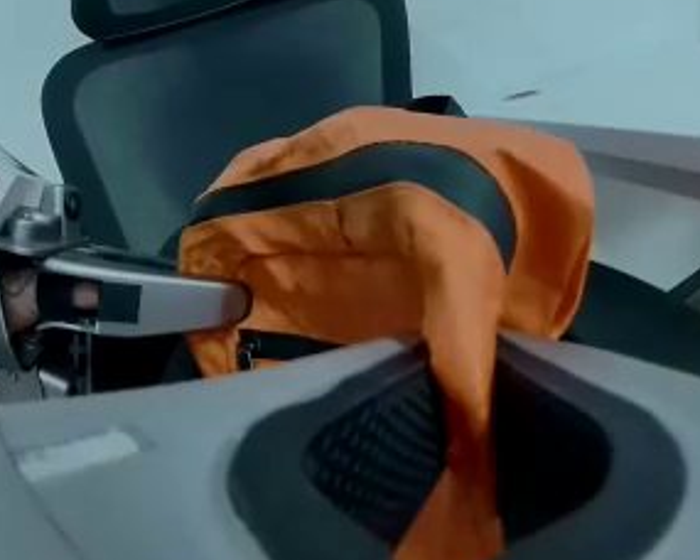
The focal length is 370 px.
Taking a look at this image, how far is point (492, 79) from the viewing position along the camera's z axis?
1.910 ft

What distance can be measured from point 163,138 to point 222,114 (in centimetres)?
9.0

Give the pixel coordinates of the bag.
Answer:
(386,244)

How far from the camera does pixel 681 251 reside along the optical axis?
820mm

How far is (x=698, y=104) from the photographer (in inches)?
7.04

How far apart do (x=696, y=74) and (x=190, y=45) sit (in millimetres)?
664

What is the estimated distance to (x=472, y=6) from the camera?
1.706 ft

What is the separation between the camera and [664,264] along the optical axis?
0.827m

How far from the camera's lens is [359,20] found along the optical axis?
442 mm

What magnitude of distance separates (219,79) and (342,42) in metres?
0.178

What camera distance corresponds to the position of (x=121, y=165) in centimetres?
49.8

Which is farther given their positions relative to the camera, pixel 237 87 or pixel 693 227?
pixel 693 227

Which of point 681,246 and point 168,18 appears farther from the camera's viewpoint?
point 681,246

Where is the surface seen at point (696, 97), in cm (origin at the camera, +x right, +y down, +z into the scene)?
(28.7, -13.5, 19.6)

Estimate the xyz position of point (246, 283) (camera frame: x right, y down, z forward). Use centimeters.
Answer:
(-5.4, 0.3, 20.7)

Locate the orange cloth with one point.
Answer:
(453, 475)

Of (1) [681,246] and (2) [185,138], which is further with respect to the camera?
(1) [681,246]

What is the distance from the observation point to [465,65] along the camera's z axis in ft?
1.869

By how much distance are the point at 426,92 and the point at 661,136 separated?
50.2cm
